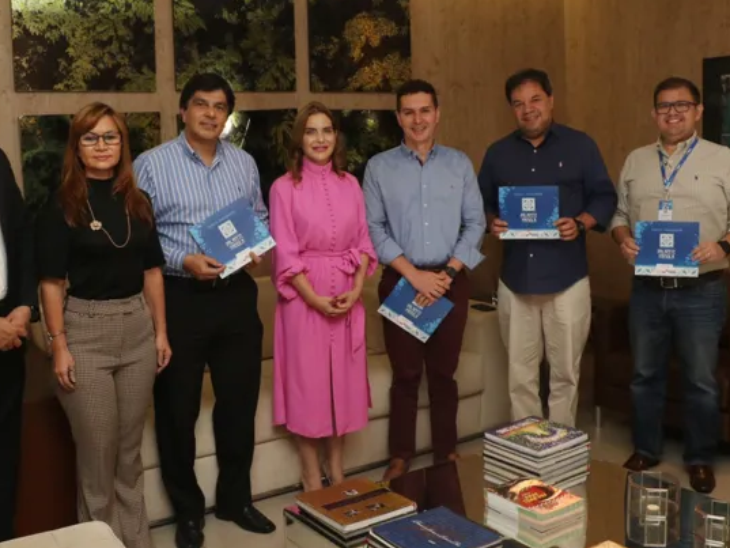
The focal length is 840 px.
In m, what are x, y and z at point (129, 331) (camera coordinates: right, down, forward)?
(-0.80, 0.19, 2.80)

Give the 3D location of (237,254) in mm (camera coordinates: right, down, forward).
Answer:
(-465, -69, 3033)

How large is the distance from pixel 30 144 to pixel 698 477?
3.43 meters

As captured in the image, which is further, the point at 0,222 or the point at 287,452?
the point at 287,452

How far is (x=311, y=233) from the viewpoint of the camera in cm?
329

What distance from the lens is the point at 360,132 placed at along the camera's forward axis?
5102mm

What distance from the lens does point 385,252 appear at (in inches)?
141

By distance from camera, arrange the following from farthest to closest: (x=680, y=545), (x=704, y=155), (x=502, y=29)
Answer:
(x=502, y=29), (x=704, y=155), (x=680, y=545)

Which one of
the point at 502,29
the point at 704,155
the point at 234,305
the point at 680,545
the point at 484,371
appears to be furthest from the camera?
the point at 502,29

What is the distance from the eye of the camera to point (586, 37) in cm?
610

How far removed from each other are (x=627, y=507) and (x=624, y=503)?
0.07 m

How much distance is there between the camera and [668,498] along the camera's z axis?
9.08ft

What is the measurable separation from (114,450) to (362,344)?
1.09 m

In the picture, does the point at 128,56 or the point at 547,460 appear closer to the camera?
the point at 547,460

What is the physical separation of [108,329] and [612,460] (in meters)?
2.60

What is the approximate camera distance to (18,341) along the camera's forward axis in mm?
2671

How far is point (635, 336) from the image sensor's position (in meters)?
3.91

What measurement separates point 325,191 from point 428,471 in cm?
115

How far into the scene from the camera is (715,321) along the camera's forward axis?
374cm

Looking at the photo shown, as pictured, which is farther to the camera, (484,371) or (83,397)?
(484,371)

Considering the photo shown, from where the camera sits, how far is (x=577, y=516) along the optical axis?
2.78 metres

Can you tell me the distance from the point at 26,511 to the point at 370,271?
163 centimetres

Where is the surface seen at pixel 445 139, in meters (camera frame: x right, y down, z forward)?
(0.53, -0.90, 5.62)
